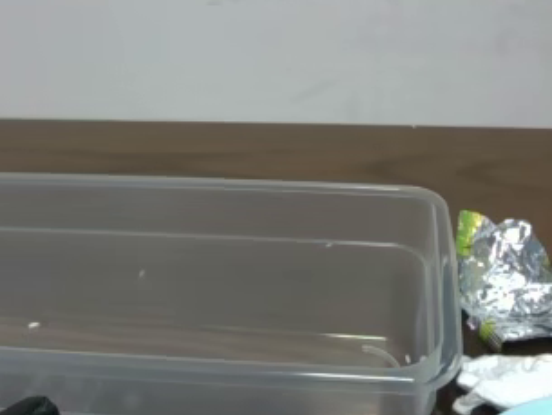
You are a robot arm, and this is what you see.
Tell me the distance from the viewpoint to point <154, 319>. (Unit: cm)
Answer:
Around 36.9 centimetres.
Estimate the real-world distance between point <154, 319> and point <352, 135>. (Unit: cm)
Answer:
Around 30.4 centimetres.
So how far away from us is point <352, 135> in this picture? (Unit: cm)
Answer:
Around 59.1 centimetres.
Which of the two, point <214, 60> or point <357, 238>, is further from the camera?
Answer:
Point <214, 60>.
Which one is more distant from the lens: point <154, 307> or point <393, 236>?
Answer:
Point <154, 307>.
